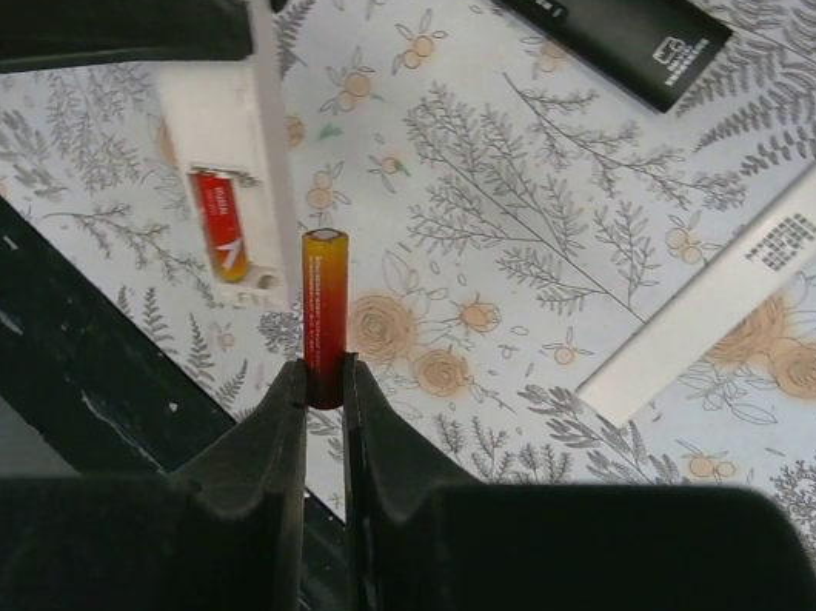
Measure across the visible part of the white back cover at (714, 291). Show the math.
Actual size ≈ 2.8 cm
Opposite edges: (699, 275), (741, 320)
Apparent size = √((741 - 699)² + (320 - 275)²) = 62 px
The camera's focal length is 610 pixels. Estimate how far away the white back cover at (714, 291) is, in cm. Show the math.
Depth = focal length · actual size / apparent size = 610 · 2.8 / 62 = 27.5 cm
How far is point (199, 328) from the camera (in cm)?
36.3
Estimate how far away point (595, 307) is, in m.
0.299
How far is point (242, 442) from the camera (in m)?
0.092
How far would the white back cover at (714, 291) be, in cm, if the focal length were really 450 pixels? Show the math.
Depth = focal length · actual size / apparent size = 450 · 2.8 / 62 = 20.3 cm
